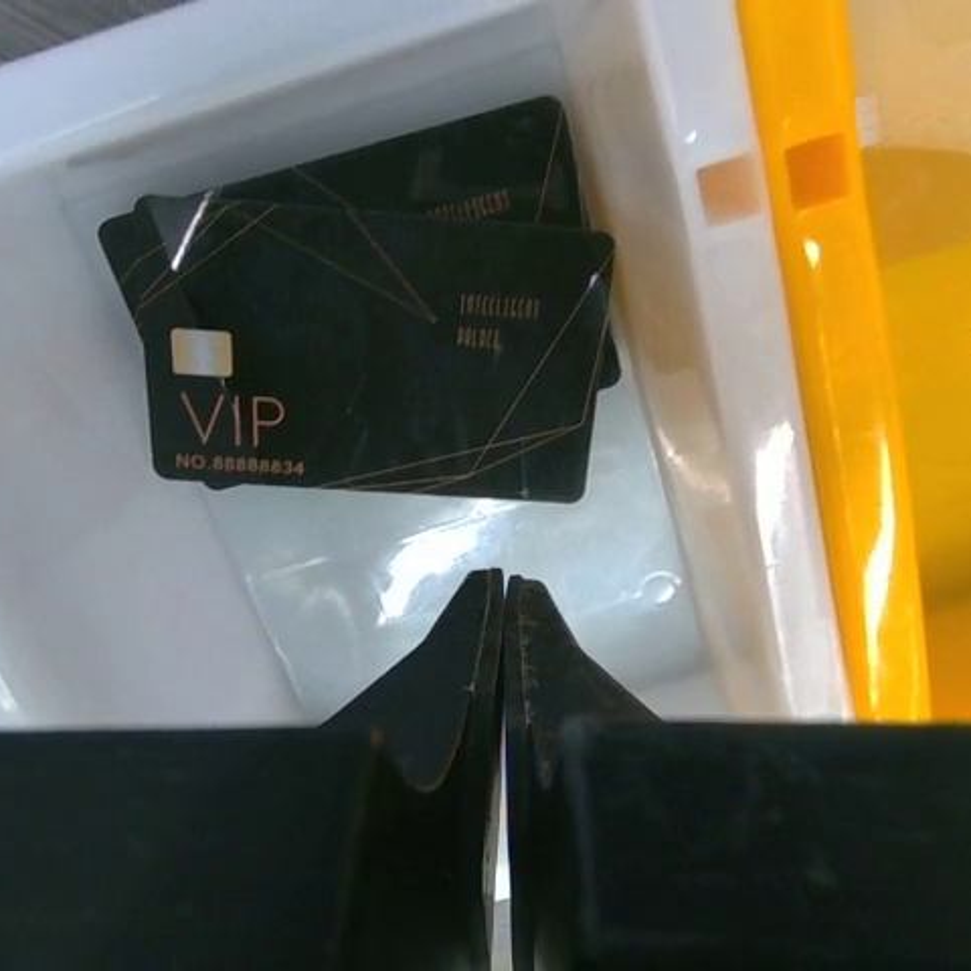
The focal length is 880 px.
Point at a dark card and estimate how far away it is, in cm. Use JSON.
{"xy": [375, 359], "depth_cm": 16.5}
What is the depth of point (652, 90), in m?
0.096
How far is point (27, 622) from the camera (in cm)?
12.1
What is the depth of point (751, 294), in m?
0.104
